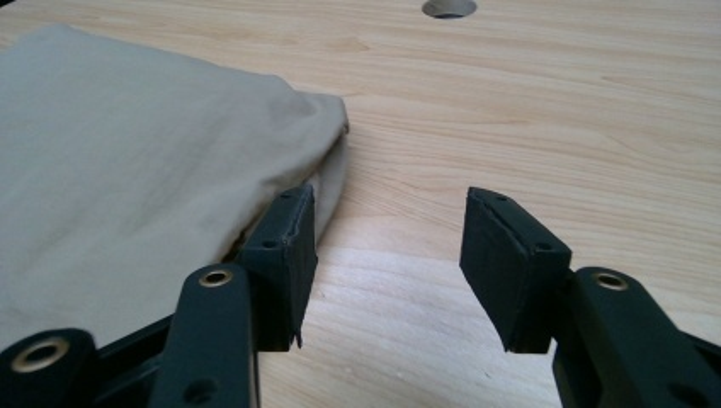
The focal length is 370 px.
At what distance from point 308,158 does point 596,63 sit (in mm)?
227

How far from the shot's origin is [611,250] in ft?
0.554

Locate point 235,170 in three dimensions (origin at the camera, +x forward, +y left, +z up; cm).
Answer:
(17.7, 5.9, 1.6)

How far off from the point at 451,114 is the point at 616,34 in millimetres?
162

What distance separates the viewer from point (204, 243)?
155mm

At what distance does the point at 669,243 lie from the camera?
16.8 cm

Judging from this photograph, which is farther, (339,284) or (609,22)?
(609,22)

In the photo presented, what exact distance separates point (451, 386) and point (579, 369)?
84 millimetres

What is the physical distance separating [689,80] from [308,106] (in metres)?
0.248

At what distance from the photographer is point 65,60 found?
25.0 cm

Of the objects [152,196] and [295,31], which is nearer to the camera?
[152,196]

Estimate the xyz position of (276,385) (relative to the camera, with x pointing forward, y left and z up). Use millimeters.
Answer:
(147, 33, -72)

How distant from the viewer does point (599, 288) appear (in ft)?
0.217

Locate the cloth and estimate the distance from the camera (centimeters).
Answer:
(128,179), 18.1 centimeters

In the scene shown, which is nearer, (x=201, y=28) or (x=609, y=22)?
(x=609, y=22)

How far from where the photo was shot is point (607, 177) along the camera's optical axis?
0.642ft

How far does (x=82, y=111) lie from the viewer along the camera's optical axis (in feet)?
0.710

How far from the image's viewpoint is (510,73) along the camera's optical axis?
26.4 centimetres
